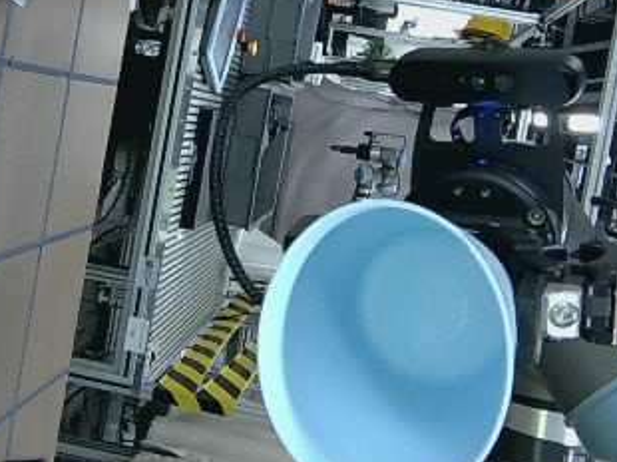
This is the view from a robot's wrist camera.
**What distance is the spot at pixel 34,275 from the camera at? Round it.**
1.28 m

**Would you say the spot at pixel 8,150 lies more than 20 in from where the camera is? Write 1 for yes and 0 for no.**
1

